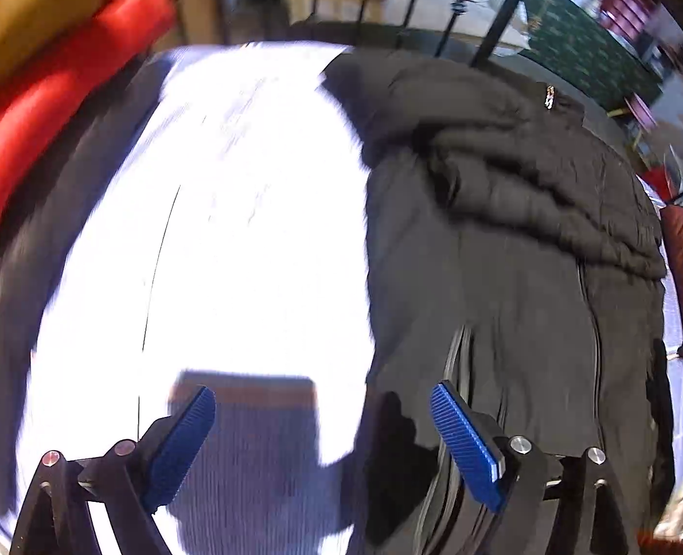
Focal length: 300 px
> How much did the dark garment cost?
Can't tell from the photo.
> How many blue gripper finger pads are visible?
There are two blue finger pads.
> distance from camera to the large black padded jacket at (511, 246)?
20.4cm.
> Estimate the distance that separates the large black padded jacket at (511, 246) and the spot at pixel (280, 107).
23.8cm.
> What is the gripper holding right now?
The gripper isn't holding anything; its fingers are open and empty.
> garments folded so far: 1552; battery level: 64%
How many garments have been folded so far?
1552 garments
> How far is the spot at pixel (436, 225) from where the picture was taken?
19.5cm.
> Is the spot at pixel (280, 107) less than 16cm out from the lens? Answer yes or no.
No.
